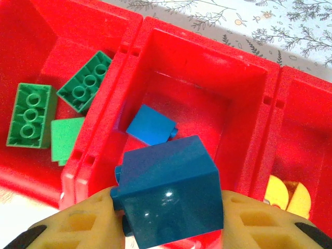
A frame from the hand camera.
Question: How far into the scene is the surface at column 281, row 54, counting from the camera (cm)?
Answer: 25.7 cm.

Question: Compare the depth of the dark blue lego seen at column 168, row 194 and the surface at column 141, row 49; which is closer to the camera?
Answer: The dark blue lego seen at column 168, row 194.

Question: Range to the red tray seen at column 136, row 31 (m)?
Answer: 0.164 m.

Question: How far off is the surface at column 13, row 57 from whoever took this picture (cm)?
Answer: 18.8 cm.

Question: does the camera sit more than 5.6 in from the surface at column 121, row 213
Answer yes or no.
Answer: No.

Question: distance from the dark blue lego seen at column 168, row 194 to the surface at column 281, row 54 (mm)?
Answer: 260 mm.

